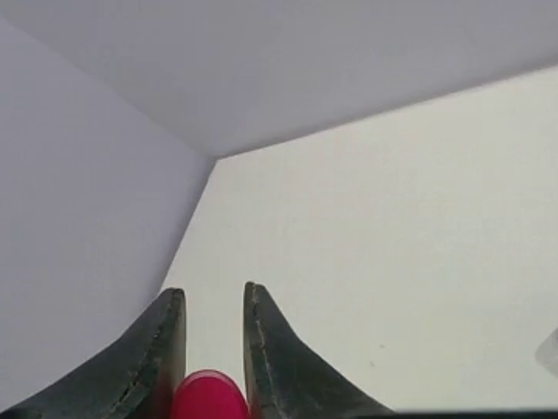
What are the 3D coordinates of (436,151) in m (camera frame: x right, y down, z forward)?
(0.154, -0.057, 0.617)

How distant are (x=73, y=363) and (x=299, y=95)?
479mm

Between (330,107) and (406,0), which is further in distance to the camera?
(330,107)

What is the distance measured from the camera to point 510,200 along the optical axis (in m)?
0.52

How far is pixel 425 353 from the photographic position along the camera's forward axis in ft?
1.64

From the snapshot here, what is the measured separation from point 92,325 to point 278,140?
37.2 cm

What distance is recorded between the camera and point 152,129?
936 mm

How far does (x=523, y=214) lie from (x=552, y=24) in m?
0.16

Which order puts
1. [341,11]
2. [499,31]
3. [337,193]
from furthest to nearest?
[337,193], [341,11], [499,31]

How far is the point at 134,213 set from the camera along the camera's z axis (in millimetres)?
908

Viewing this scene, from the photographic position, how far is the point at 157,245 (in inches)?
36.59

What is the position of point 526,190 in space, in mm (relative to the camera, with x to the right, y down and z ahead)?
(202, -16, 514)

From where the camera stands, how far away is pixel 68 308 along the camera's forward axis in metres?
0.83

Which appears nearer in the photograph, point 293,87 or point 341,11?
point 341,11

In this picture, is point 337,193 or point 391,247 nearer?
point 391,247

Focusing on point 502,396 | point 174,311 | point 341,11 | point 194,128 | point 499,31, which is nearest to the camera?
point 174,311

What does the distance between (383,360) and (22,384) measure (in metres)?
0.51

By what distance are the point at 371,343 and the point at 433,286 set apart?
0.07 metres

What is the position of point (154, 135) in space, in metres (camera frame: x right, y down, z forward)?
(-0.193, -0.113, 0.938)

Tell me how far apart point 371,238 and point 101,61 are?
464 millimetres

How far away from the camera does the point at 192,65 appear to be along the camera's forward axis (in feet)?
2.52

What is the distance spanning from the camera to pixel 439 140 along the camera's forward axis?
0.62m

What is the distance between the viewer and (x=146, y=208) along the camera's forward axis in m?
0.92
